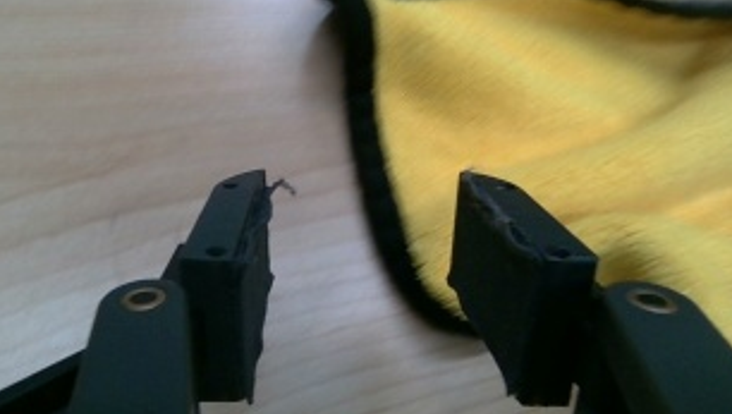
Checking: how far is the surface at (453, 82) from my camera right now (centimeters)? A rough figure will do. The depth of the surface at (453, 82) is 17 cm.
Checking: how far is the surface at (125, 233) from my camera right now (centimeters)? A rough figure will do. The depth of the surface at (125, 233) is 13 cm.
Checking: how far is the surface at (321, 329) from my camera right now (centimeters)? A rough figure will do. The depth of the surface at (321, 329) is 13 cm.
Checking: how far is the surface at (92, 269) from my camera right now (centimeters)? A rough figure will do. The depth of the surface at (92, 269) is 12 cm.
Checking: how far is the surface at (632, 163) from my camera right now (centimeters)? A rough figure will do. The depth of the surface at (632, 163) is 17 cm.
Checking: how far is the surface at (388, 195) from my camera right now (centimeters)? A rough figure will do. The depth of the surface at (388, 195) is 15 cm.
